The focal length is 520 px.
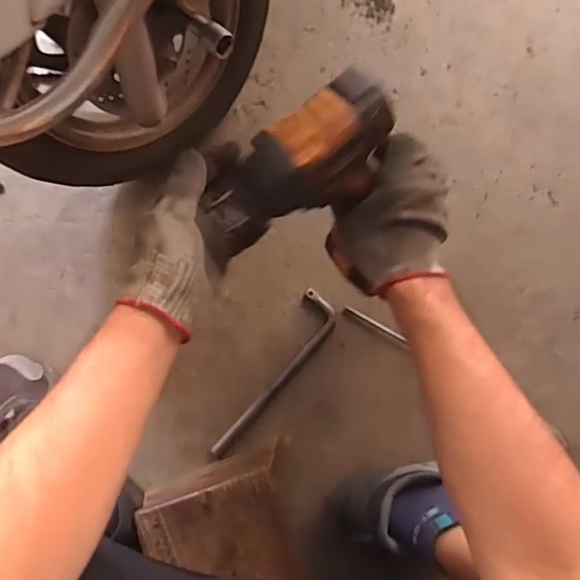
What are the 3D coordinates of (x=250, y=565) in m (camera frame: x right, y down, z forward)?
(-0.042, 0.289, 0.549)

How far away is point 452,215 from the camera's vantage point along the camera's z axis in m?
0.743

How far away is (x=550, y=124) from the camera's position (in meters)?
0.745

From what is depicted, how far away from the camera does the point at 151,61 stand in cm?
49.5

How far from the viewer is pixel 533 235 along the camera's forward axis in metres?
0.727

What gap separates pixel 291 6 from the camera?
776mm

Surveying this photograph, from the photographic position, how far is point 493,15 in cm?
77.6

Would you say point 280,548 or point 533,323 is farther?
point 533,323

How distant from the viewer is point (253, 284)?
0.706 m

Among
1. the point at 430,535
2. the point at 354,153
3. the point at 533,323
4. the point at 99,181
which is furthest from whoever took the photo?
the point at 533,323

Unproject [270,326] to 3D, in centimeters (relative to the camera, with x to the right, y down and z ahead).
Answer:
(-2.7, 4.9, 70.2)

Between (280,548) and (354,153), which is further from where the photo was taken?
(280,548)

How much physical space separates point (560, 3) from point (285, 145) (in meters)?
0.648

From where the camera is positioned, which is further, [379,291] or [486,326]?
[486,326]

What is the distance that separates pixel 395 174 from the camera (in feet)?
1.477

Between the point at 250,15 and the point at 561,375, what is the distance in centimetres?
60.7

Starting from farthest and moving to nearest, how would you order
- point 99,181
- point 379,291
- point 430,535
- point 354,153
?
point 99,181, point 430,535, point 379,291, point 354,153

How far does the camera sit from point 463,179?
2.427 ft

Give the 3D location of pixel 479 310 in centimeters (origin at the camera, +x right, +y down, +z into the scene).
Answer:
(26.3, 2.8, 73.8)

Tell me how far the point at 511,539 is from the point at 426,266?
0.708 feet

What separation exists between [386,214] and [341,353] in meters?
0.291

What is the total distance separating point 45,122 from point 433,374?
320mm

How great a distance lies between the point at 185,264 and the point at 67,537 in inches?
7.27
